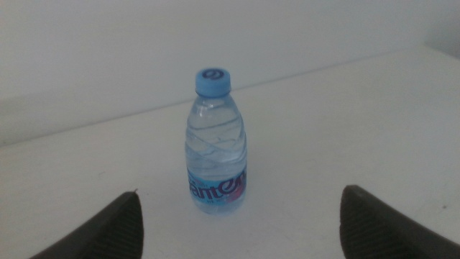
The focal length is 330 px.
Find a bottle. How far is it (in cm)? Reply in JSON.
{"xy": [215, 147], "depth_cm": 31.2}
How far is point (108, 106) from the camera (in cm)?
51.0
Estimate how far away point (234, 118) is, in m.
0.315
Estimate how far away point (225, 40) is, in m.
0.526
